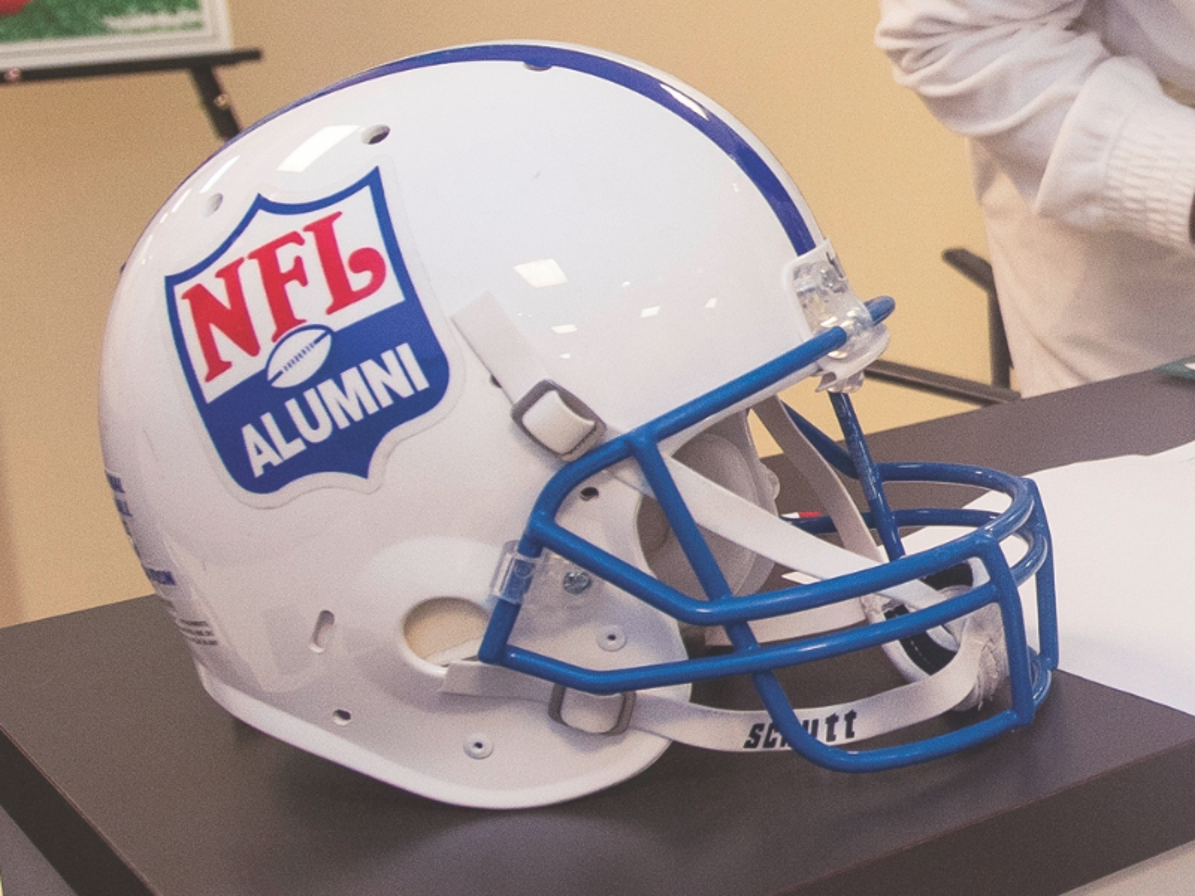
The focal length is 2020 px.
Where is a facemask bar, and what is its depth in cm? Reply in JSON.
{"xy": [801, 595], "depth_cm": 68.2}
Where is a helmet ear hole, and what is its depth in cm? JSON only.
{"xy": [444, 629], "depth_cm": 72.7}
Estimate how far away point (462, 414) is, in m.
0.699
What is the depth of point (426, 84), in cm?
74.4
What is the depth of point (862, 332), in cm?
71.9
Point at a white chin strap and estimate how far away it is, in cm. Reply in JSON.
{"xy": [795, 556], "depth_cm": 70.1}
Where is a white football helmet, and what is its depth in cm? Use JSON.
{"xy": [534, 439], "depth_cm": 69.8}
